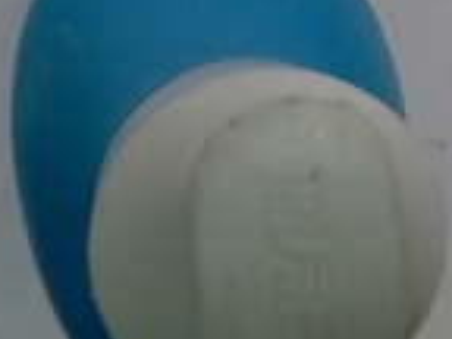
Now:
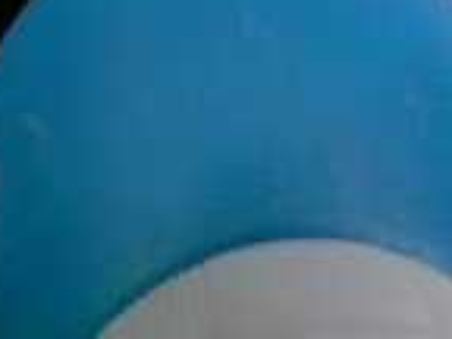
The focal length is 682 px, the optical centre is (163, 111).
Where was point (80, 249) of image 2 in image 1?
moved
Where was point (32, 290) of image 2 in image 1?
moved
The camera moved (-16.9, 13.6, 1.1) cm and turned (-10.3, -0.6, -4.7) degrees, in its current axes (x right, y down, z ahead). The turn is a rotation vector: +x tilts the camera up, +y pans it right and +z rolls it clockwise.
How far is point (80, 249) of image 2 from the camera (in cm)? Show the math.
In image 1: it moved, so can't triangulate
Estimated depth ≈ 7.1 cm
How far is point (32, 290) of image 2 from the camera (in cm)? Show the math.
In image 1: it moved, so can't triangulate
Estimated depth ≈ 7.3 cm
